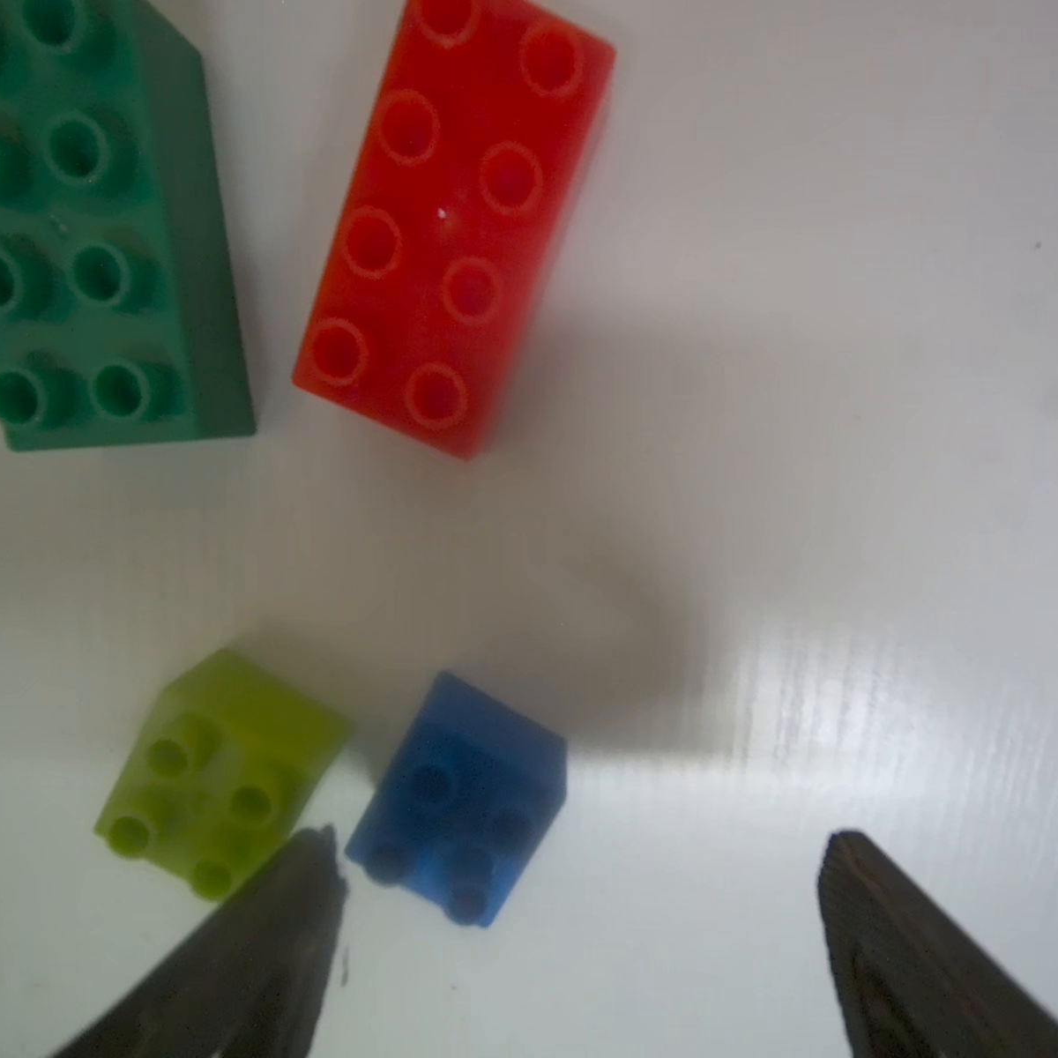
If this image loads line by line from the top down, which of the dark green brick at (69, 90) or the darker blue studded brick at (469, 795) appears on screen first? the dark green brick
If this photo were rotated 90 degrees clockwise, would the darker blue studded brick at (469, 795) be above or below the dark green brick at (69, 90)? below
Trimming the image from the top edge downward, which of the dark green brick at (69, 90) or the darker blue studded brick at (469, 795) stays visible longer? the darker blue studded brick
Does a rightward nudge carry the dark green brick at (69, 90) toward the centre or away from the centre of the image? toward the centre
